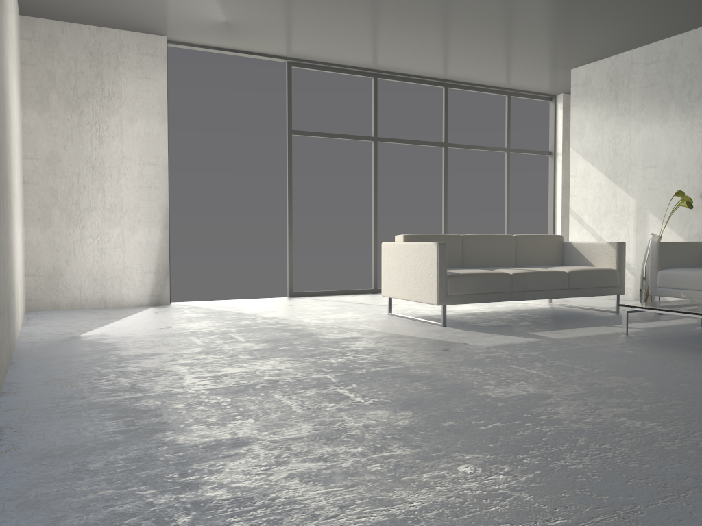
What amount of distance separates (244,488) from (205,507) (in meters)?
0.13

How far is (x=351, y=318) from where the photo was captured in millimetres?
4743

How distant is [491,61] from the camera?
6462 mm

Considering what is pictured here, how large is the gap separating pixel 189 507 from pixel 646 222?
5.68 meters

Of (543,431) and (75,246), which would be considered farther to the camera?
(75,246)

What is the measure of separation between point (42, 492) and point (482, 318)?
3.67m

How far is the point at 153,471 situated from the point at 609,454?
1263 millimetres

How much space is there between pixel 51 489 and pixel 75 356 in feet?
6.06

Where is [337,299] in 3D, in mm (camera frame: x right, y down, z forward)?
(-136, 374, 6206)

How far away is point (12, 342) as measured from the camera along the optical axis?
3.26 m

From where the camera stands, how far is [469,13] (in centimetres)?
507

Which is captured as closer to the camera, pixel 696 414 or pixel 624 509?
pixel 624 509

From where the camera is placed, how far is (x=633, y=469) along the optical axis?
1.62 m

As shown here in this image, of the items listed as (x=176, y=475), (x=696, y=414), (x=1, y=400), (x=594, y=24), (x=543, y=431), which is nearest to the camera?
(x=176, y=475)

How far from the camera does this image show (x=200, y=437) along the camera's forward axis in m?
1.88

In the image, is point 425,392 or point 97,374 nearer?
point 425,392

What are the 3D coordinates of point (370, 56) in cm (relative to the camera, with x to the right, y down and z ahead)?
(20, -213, 626)

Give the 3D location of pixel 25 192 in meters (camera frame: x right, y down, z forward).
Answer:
(-2.76, -0.60, 5.17)

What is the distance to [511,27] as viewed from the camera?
5.40 m

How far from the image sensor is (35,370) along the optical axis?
9.38 feet

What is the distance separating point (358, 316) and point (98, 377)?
8.07ft

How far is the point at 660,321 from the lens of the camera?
4523mm

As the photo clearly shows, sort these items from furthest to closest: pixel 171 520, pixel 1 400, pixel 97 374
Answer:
pixel 97 374
pixel 1 400
pixel 171 520
